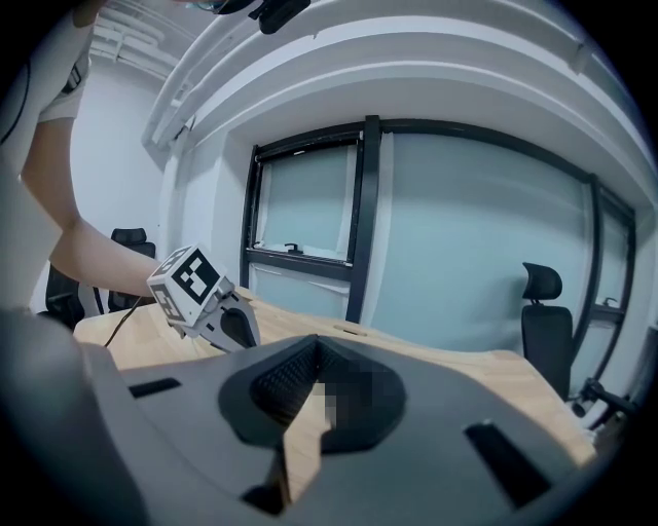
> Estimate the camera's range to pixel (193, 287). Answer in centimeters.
Roughly 15.5 cm.
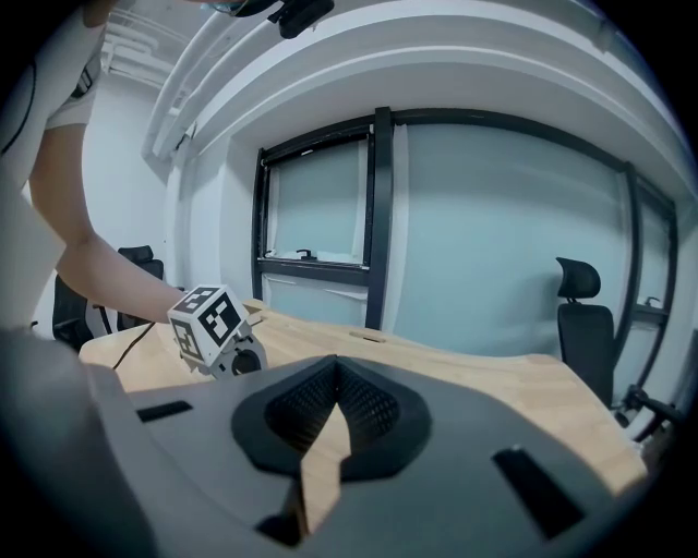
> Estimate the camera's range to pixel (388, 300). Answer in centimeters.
Roughly 82.9 cm.
